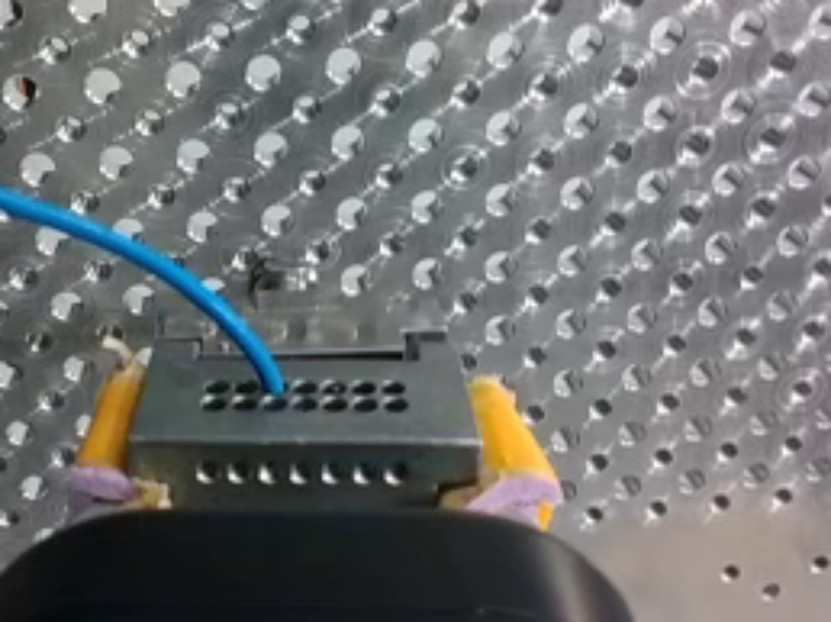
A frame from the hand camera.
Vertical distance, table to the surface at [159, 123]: 0 cm
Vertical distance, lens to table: 24 cm
